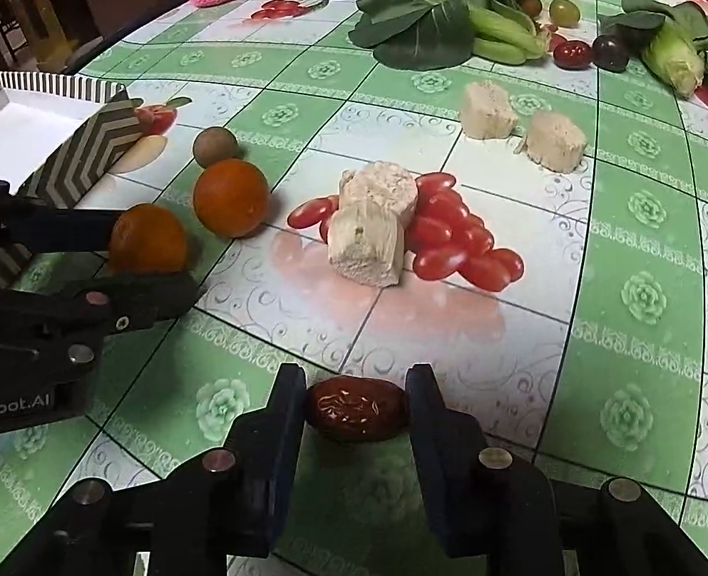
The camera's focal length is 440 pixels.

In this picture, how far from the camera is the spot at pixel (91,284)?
Maybe 12.2 cm.
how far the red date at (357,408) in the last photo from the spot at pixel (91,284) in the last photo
It's about 9.1 cm.
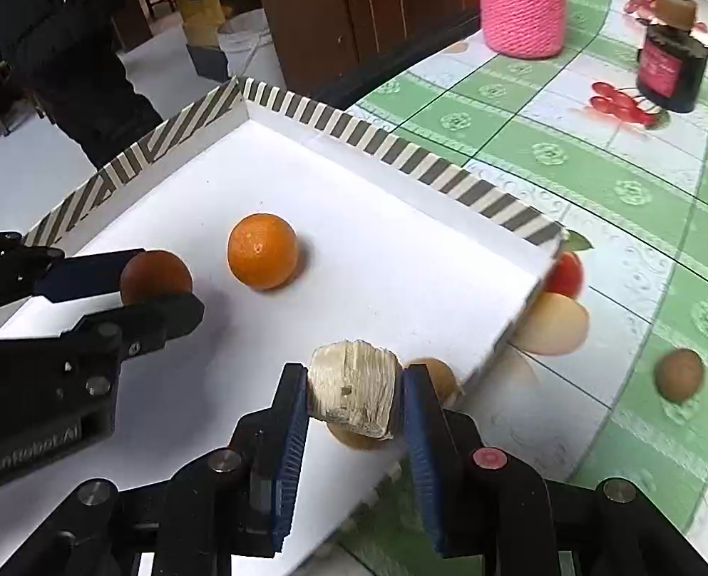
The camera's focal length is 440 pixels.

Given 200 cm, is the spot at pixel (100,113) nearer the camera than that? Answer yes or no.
yes
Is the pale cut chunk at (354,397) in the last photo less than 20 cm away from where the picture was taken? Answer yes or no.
yes
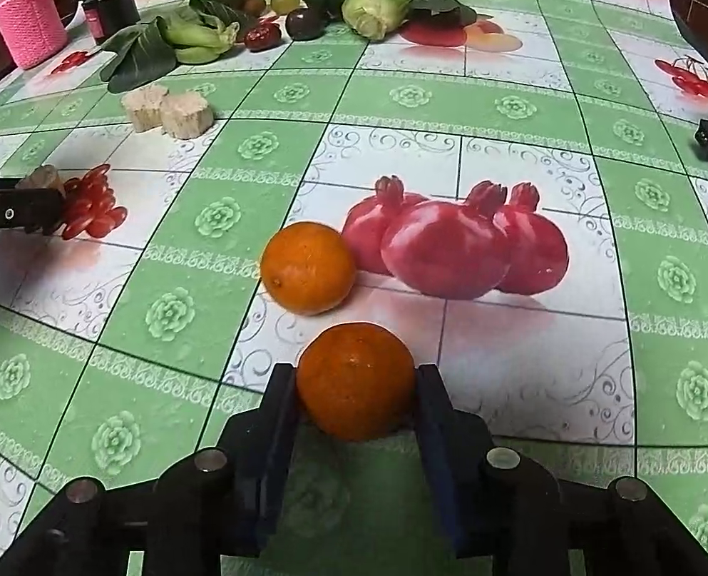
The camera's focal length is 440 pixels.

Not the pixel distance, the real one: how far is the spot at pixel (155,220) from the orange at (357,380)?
I get 13.1 cm.
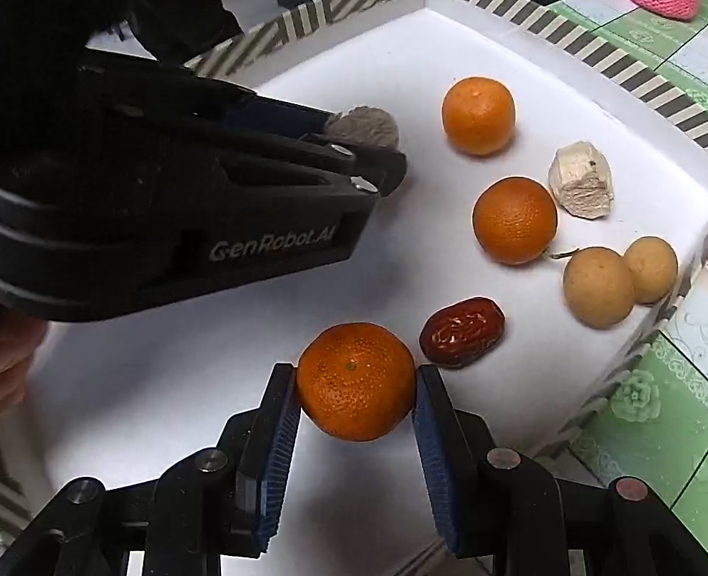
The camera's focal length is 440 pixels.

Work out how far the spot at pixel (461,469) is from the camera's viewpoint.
It's 7.8 cm away.
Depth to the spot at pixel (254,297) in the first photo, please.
It's about 16.1 cm away.
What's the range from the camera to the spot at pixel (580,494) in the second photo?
Looks like 7.1 cm.
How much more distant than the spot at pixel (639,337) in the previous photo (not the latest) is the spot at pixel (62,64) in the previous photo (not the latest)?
Roughly 22.3 cm farther from the camera.
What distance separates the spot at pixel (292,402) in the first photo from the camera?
It's 10.1 cm away.
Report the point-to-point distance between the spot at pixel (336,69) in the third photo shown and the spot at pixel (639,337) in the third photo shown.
Approximately 22.5 cm.
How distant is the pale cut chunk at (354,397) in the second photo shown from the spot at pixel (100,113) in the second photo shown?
~121.9 cm
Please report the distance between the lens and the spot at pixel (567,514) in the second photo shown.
Roughly 6.6 cm.
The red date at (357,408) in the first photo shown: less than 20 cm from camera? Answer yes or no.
yes
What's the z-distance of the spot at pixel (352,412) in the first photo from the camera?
About 10.9 cm.
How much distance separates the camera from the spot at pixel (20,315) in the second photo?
Looks like 21.2 cm.
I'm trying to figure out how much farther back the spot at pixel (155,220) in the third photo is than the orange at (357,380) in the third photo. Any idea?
7.8 cm more distance.
